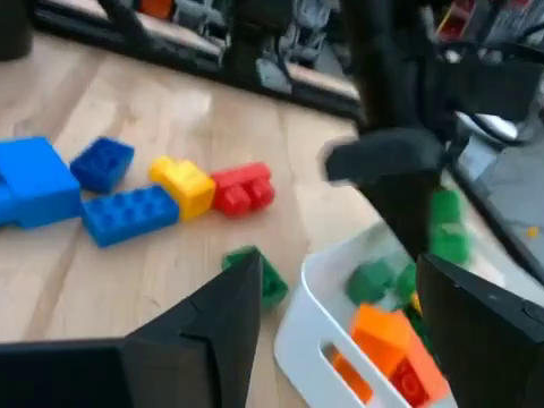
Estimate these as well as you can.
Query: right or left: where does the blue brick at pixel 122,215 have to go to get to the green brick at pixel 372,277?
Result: right
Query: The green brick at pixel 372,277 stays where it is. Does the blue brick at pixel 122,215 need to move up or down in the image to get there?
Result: down
